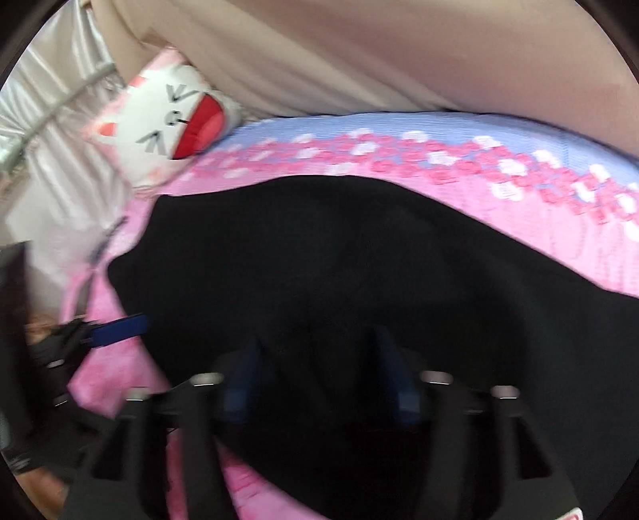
Input: need distance the point at <368, 405> to the bedspread at <519, 192>
Give it in centimetres.
Output: 23.3 centimeters.
Input: The pillow at <176, 124> — depth? Give it in centimetres.
Output: 44.4 centimeters.
Input: How far away does the bedspread at <519, 192> sit from the point where this was shot? Give it in centimetres.
Output: 17.6 centimeters.
Input: Check which of the point at <192, 275> and the point at <278, 469> is farther from the camera.
Output: The point at <192, 275>.
Input: How far away from the viewer does the point at <386, 279> sit? Give it in centimetres.
Output: 14.8 centimeters.
Input: What is the Euclidean distance between the pillow at <176, 124> and the pants at <320, 260>? Give it in centimetres.
Output: 55.5 centimeters.
Input: Find out if the pants at <320, 260> is farther than 7.7 centimeters from the camera
Output: Yes.
